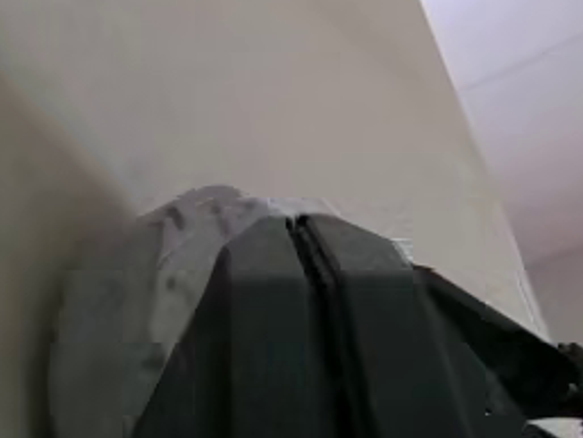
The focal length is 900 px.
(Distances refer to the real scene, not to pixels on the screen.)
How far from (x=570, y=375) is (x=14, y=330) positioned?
14.0 cm

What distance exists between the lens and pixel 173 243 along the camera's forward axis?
0.182 meters

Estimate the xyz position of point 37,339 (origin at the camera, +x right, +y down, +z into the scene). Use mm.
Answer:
(-53, 25, 182)

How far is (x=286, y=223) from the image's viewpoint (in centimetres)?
9.2

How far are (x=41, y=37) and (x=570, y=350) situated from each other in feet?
0.520

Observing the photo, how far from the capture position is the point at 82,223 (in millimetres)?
212

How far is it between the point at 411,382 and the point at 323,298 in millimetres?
13

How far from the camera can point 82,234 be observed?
210 millimetres

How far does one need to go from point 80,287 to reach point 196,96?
0.414ft

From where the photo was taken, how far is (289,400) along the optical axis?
0.217ft

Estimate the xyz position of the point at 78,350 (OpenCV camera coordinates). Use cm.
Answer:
(-4.2, 2.6, 17.5)

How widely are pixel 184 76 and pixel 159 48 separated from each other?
1.4 centimetres

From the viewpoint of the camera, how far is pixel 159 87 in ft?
0.904

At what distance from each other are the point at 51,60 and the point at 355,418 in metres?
0.181

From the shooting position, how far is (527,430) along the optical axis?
71 mm

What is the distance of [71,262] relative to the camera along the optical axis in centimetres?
20.3

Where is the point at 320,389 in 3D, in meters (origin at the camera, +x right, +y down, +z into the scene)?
(0.002, 0.013, 0.068)

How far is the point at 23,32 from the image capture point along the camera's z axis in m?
0.217
